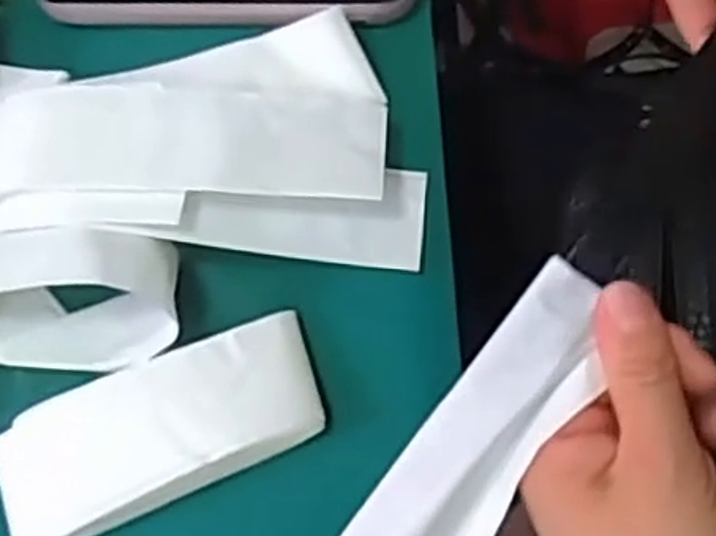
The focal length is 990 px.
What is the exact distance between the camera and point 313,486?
37.0cm

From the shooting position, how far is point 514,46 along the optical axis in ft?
3.991

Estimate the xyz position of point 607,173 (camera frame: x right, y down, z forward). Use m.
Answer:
(0.128, -0.048, 0.497)

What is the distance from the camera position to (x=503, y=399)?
29.4 cm

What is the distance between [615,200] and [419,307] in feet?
0.512

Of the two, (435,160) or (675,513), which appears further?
(435,160)

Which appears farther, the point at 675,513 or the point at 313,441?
the point at 313,441

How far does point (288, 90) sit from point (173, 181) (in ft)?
0.203

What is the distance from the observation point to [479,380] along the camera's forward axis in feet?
0.974

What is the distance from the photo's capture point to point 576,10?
43.56 inches

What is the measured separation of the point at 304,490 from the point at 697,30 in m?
0.224

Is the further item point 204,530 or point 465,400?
point 204,530

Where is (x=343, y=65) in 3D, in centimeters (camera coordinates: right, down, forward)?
(-0.6, -8.5, 41.5)

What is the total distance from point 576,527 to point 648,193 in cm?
25.4

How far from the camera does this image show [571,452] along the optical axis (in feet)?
0.920

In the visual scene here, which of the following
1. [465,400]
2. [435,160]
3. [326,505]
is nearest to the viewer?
[465,400]

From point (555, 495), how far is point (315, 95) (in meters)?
0.198

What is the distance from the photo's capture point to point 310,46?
416 millimetres

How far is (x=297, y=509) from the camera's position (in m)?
0.369

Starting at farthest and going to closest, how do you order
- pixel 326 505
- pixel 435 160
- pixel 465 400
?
1. pixel 435 160
2. pixel 326 505
3. pixel 465 400

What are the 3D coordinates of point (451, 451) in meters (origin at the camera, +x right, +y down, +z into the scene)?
(0.028, 0.055, 0.300)

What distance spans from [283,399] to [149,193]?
9.3 centimetres

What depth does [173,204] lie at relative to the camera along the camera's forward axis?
1.260ft
